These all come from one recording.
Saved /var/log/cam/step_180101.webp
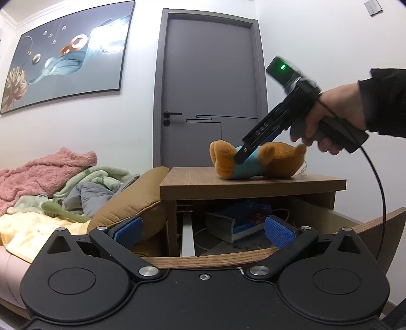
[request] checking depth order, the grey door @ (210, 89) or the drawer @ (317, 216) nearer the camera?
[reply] drawer
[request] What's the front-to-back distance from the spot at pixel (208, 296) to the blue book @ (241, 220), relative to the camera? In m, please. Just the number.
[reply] 0.34
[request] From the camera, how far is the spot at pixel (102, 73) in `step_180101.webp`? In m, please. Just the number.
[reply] 1.20
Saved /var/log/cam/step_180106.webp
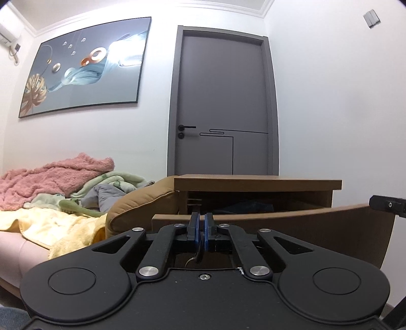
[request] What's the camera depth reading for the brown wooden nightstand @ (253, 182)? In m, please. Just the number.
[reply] 0.37
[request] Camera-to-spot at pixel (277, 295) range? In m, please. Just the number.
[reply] 0.05
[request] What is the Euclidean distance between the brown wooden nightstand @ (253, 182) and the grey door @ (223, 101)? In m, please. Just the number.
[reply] 1.34
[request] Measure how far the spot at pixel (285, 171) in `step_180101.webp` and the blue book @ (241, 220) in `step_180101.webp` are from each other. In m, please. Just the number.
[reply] 0.14
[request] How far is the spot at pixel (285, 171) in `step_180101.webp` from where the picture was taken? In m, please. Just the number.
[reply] 0.36
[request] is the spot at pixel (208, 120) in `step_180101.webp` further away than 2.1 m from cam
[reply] no
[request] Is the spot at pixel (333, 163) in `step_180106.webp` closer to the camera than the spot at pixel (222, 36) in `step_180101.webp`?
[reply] yes
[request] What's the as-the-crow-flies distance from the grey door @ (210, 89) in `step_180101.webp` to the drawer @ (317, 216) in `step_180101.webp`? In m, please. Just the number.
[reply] 1.35
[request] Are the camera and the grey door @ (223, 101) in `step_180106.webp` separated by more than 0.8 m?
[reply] yes
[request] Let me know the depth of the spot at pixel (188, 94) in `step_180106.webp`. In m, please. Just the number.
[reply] 1.52
